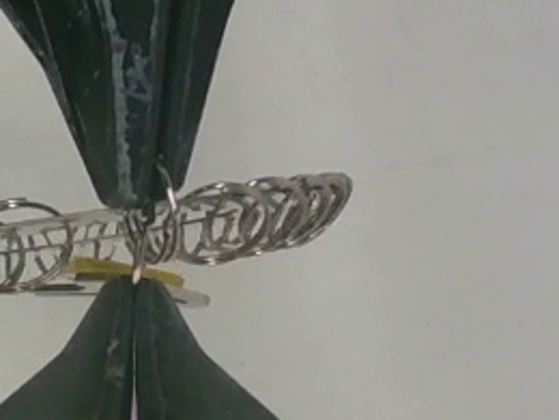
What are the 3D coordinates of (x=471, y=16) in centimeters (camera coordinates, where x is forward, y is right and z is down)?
(63.1, 13.5, -13.9)

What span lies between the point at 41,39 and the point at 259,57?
401 millimetres

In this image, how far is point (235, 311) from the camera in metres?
0.505

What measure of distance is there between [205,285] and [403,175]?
0.164 metres

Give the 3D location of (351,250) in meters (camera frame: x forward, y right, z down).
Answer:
(0.550, 0.044, 0.026)

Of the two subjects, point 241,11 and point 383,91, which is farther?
point 383,91

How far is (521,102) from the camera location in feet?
2.100

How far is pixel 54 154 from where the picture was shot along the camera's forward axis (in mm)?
464

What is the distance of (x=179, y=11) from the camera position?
0.427 ft

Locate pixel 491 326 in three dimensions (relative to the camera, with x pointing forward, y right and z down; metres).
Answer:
(0.596, 0.140, 0.078)

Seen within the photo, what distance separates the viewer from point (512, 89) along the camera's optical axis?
25.14 inches

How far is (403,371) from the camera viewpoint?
0.556 metres

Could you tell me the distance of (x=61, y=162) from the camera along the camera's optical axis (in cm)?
46.5

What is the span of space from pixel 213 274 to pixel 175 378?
1.321 feet

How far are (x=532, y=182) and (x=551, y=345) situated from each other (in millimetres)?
115

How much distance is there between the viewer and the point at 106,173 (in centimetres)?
14.9

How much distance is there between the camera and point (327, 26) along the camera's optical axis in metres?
0.569

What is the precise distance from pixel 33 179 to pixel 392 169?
0.243m
